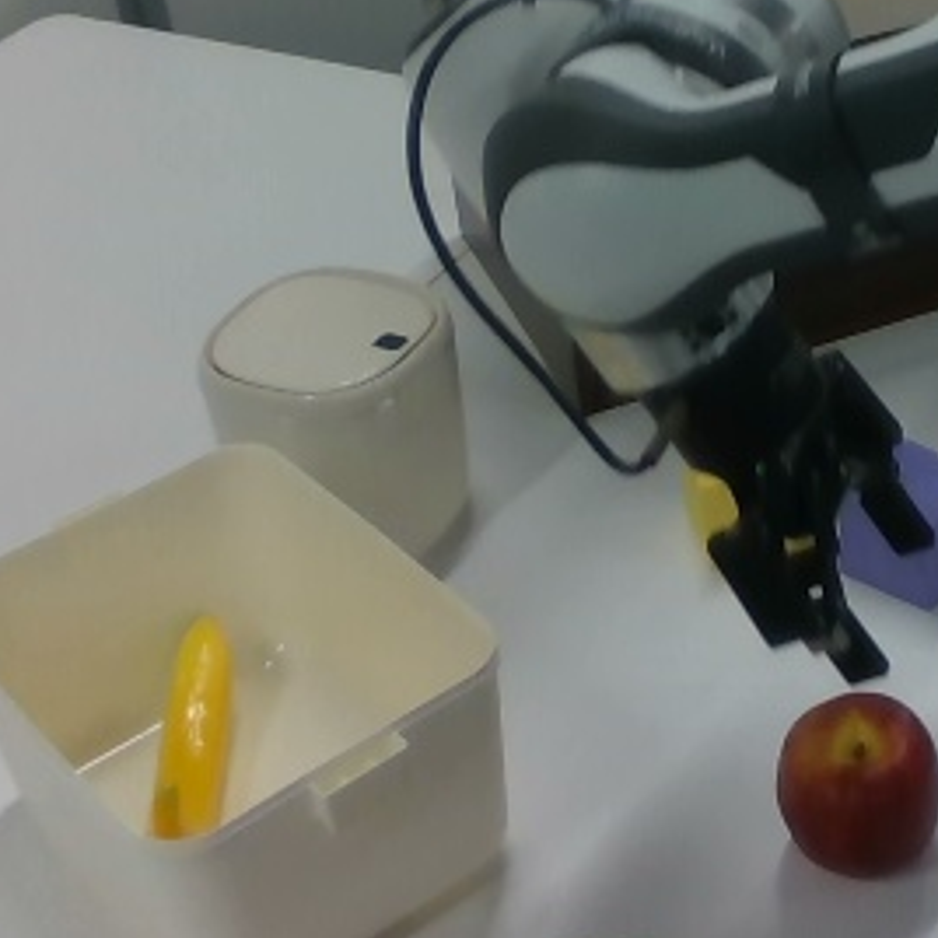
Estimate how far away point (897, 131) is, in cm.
69.2
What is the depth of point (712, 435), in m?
0.909
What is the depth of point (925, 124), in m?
0.687
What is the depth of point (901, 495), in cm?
100.0
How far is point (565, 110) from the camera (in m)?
0.740
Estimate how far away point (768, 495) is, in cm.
91.5
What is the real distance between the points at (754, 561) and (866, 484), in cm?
12.4
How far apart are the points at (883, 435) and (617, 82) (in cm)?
31.5
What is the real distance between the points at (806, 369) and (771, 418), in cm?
2.9
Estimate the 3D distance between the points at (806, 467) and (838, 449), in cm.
2.4
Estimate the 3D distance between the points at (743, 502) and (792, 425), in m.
0.042
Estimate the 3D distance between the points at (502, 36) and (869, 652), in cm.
31.4
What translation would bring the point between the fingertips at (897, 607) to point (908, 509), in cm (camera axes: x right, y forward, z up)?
0.7, 2.2, 4.3
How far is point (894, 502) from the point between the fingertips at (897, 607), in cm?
5.1
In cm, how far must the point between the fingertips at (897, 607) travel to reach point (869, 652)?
5.3
